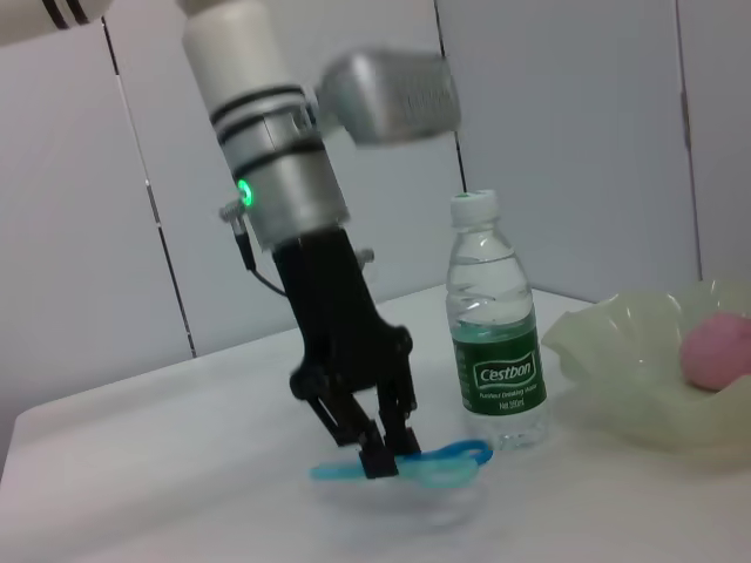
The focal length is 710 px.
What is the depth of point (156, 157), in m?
0.82
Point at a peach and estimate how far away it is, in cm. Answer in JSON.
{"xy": [716, 353], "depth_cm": 50.9}
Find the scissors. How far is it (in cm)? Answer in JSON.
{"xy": [423, 463], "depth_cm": 39.3}
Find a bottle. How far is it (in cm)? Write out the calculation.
Position in the image: (495, 330)
Edge pixels: (470, 194), (514, 444)
Apparent span = sqrt((514 - 470)^2 + (444 - 194)^2) = 254 px
Actual span: about 17.6 cm
Distance from the camera = focal length * actual span / apparent span = 710 * 17.6 / 254 = 49.2 cm
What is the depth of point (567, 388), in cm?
58.1
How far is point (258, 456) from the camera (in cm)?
56.5
